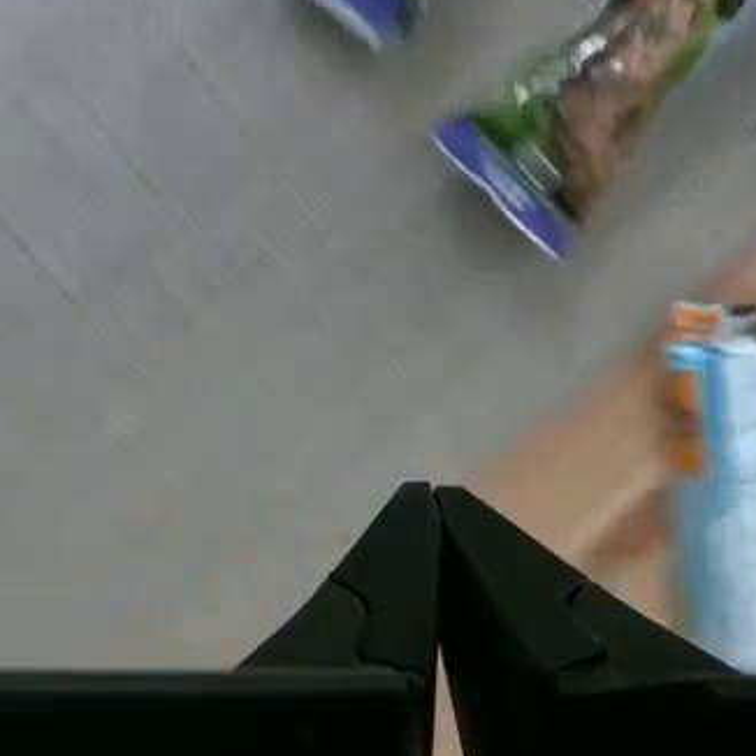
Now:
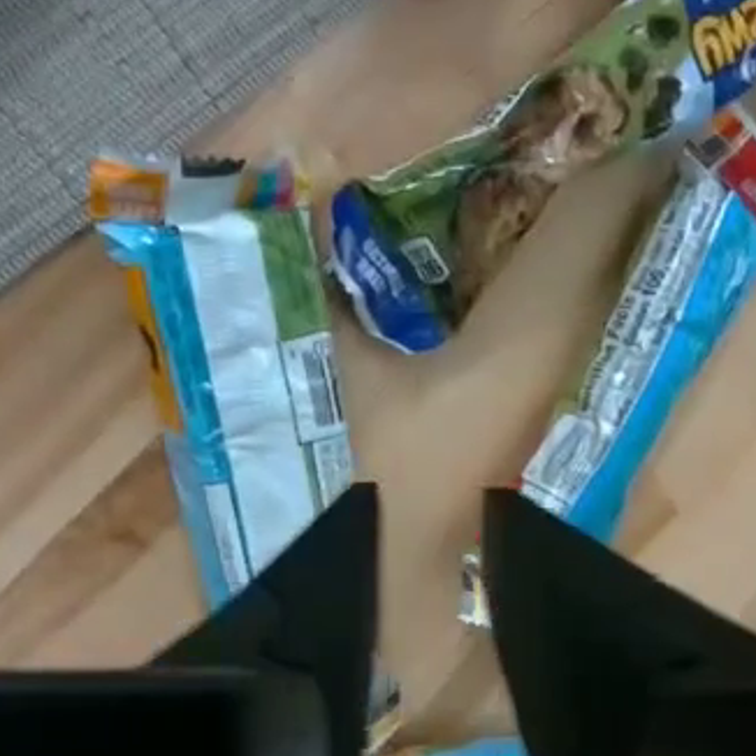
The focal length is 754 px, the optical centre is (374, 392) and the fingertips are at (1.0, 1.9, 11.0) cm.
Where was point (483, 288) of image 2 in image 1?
out of view
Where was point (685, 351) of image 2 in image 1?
out of view
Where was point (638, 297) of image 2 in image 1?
out of view
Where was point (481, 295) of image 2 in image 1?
out of view
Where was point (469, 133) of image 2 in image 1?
out of view
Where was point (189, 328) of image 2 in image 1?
[723, 411]
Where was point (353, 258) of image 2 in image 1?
out of view
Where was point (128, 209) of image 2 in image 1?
[692, 336]
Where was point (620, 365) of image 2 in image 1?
out of view
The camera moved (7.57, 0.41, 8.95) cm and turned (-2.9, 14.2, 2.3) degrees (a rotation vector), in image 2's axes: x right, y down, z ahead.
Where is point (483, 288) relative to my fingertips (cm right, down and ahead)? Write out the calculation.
In image 1: out of view, so can't triangulate
Depth ≈ 17.9 cm
Right of the camera = (x - centre x) × depth / focal length = (483 - 374) × 17.9 / 754 = 2.6 cm
Down from the camera = (y - centre y) × depth / focal length = (288 - 392) × 17.9 / 754 = -2.5 cm
Offset = (right, down, depth) - fingertips = (2.6, -2.5, 17.9) - (1.0, 1.9, 11.0) = (1.6, -4.4, 6.9) cm
Between the fingers? no
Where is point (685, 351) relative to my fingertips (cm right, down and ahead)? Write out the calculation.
In image 1: out of view, so can't triangulate
Depth ≈ 19.3 cm
Right of the camera = (x - centre x) × depth / focal length = (685 - 374) × 19.3 / 754 = 8.0 cm
Down from the camera = (y - centre y) × depth / focal length = (351 - 392) × 19.3 / 754 = -1.0 cm
Offset = (right, down, depth) - fingertips = (8.0, -1.0, 19.3) - (1.0, 1.9, 11.0) = (7.0, -2.9, 8.3) cm
Between the fingers? no
